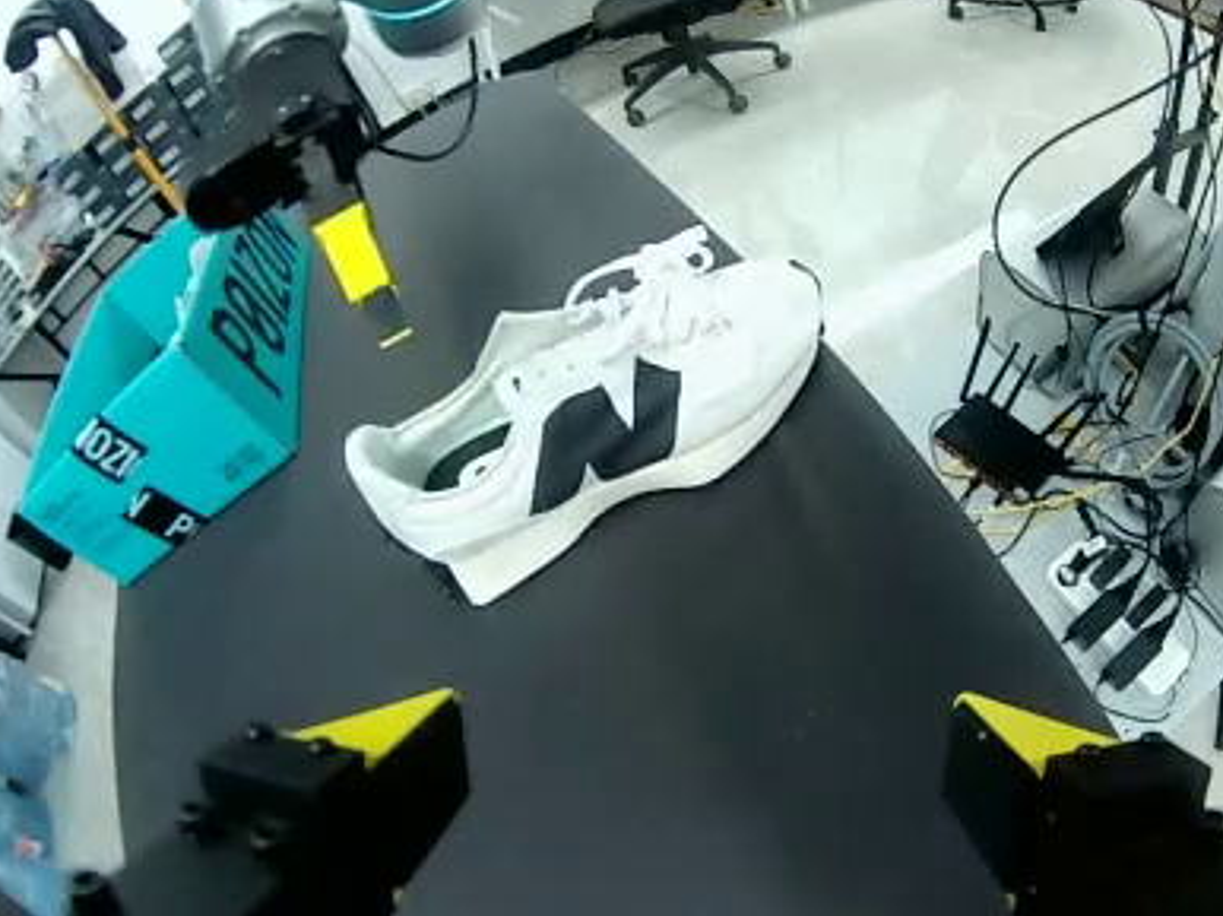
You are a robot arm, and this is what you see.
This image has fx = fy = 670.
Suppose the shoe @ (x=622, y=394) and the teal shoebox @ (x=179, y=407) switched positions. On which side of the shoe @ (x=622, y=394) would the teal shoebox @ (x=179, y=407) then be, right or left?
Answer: right
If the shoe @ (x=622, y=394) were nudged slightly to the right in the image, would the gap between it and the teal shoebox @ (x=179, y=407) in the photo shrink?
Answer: no
